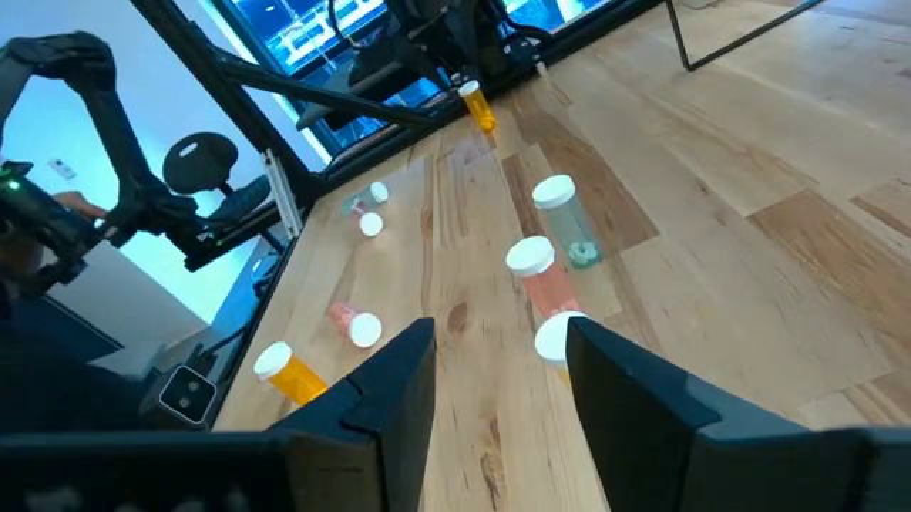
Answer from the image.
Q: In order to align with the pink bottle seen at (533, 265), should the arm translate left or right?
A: That's right.
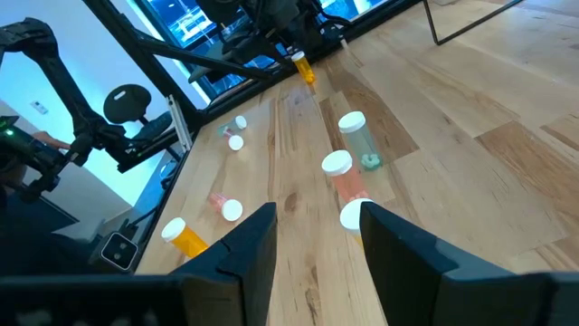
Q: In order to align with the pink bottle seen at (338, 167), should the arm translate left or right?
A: That's right.
